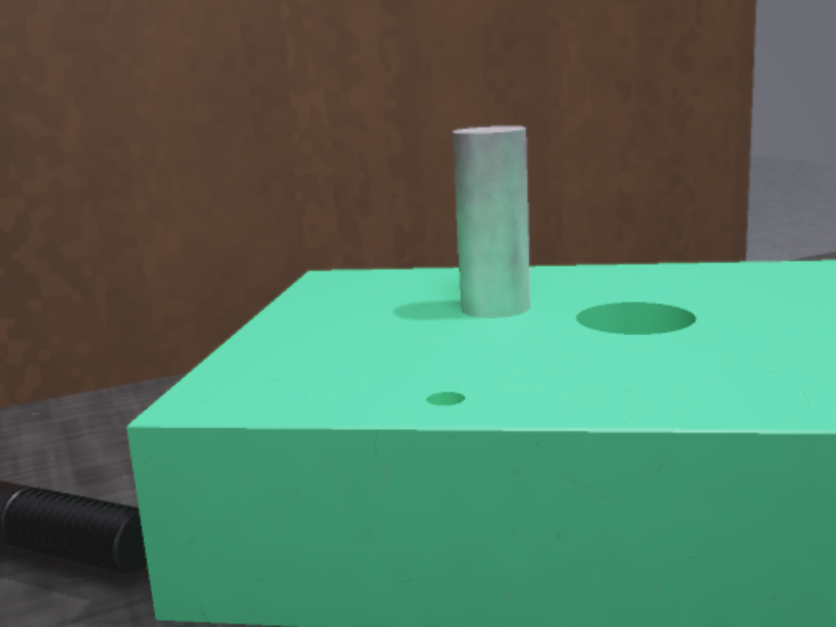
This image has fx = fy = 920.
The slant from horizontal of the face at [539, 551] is 90°.
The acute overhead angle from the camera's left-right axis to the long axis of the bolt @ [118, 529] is 25°.
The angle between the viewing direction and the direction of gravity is 74°.
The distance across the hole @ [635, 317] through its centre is 33 millimeters.
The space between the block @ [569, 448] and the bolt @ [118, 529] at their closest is 7 millimeters.
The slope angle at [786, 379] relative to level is 0°.
